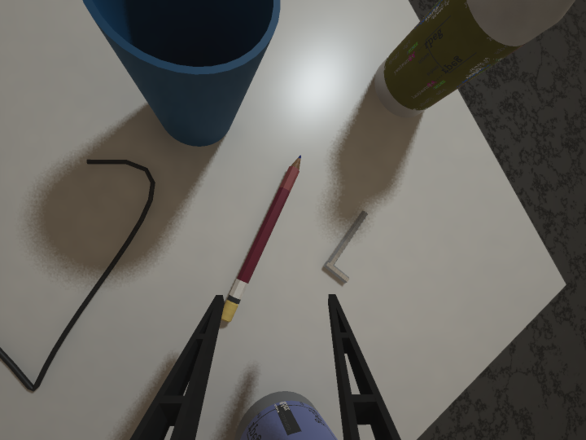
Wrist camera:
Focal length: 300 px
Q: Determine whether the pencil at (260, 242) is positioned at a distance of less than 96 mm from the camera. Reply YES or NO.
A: NO
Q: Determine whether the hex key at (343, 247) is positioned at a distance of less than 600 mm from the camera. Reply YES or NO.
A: YES
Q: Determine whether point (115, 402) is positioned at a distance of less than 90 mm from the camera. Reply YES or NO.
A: NO
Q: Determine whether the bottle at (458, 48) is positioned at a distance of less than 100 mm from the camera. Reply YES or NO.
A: NO
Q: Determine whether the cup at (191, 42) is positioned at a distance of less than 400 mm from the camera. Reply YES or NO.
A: YES
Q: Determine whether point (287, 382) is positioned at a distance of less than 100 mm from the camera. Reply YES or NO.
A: NO
